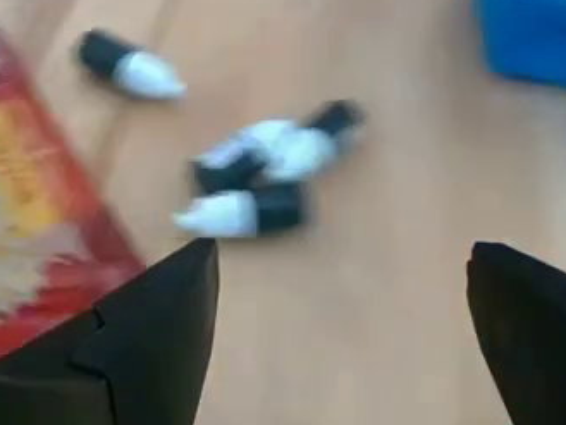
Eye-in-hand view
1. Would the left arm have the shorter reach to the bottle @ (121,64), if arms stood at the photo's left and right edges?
yes
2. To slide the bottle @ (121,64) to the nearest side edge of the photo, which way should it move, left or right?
left
